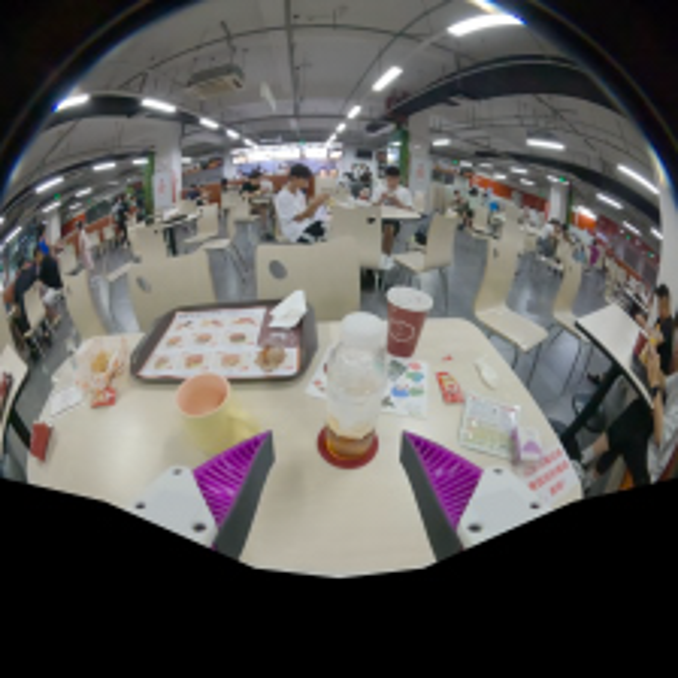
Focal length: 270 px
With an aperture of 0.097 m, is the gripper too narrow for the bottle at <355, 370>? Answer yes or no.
no
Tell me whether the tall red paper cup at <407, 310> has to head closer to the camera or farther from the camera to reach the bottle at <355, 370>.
closer
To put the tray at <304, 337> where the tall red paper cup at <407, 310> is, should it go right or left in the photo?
right
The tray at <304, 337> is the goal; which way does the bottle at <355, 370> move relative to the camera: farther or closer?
farther
